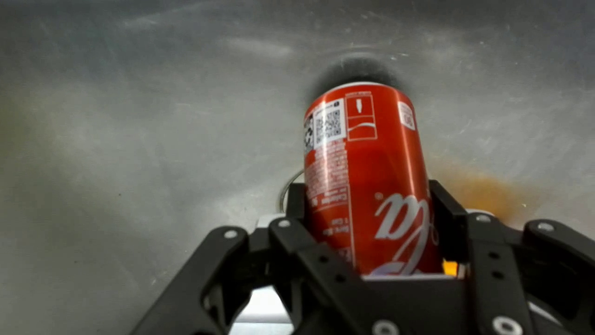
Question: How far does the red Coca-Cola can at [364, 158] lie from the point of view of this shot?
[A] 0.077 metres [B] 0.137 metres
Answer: [B] 0.137 metres

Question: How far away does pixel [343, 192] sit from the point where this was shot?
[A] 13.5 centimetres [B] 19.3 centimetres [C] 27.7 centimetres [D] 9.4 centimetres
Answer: [A] 13.5 centimetres

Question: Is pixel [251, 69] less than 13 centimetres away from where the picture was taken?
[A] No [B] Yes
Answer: [A] No

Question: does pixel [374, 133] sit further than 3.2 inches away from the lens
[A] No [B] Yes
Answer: [B] Yes

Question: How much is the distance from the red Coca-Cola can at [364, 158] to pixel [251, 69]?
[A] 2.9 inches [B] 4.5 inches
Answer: [A] 2.9 inches

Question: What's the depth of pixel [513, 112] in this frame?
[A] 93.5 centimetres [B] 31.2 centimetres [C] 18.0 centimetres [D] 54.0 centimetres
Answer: [C] 18.0 centimetres

